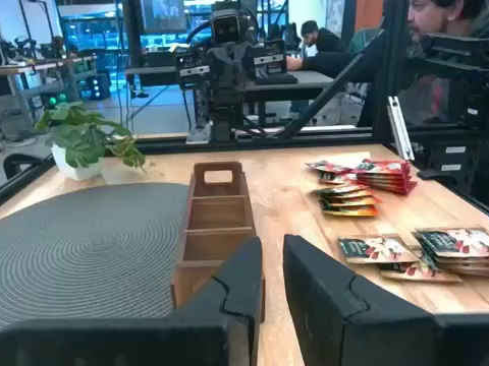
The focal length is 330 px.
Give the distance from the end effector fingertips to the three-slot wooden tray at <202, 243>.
21.9 centimetres
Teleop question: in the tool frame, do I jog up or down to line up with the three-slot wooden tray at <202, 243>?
down
